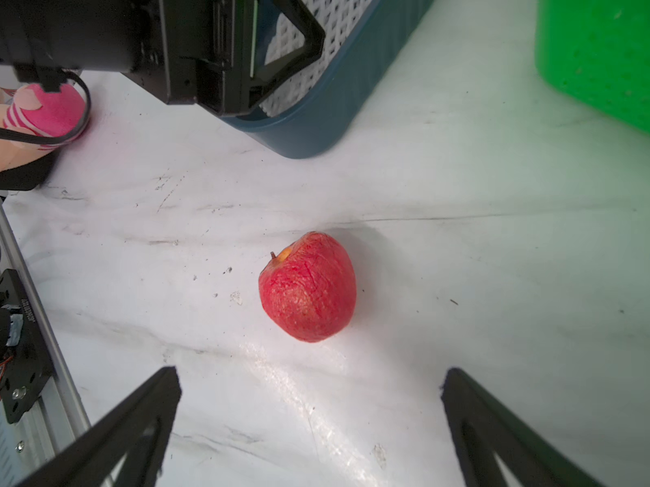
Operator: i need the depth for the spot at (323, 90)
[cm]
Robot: I'd say 16.2 cm.
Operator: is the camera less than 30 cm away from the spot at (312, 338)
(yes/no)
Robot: yes
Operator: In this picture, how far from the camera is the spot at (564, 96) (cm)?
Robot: The spot at (564, 96) sits about 17.1 cm away.
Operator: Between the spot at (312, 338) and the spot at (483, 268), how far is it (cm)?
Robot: Somewhere around 10.7 cm.
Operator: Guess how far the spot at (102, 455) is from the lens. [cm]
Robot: Roughly 6.2 cm.
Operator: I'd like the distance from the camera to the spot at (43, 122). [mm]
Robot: It's about 340 mm away.
